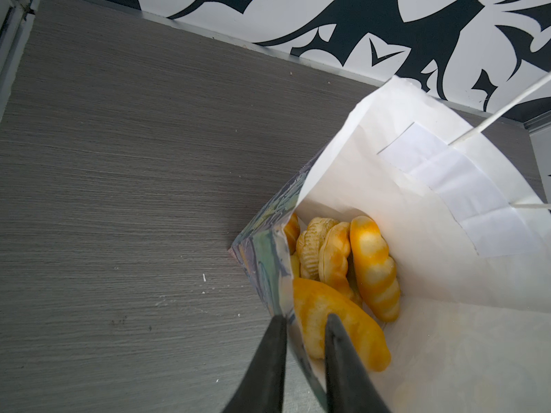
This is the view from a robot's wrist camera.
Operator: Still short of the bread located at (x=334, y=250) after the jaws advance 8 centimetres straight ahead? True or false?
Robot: True
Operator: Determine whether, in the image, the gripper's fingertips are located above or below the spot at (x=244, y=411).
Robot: Above
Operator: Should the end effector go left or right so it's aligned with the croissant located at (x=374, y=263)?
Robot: Right
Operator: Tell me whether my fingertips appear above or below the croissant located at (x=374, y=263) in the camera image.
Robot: Below
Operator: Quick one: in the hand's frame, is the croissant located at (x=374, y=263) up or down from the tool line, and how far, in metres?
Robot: 0.074 metres down
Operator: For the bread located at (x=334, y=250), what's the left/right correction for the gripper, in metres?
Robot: 0.039 metres right
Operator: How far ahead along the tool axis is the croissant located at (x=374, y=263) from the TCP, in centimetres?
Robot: 12.3 centimetres
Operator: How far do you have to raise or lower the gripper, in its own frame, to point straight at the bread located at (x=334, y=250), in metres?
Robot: 0.063 metres down
